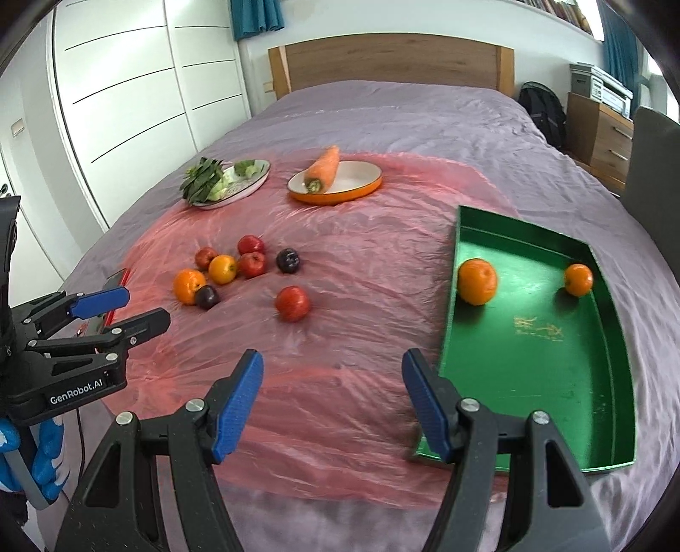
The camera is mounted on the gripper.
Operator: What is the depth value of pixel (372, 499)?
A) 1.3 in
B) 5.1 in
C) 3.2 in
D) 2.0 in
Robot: B
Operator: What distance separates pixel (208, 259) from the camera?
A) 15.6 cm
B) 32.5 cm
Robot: B
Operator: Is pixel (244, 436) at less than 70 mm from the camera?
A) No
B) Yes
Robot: A
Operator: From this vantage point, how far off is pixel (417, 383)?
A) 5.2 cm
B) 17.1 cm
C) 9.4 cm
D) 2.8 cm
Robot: C
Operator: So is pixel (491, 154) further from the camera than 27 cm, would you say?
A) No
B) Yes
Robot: B
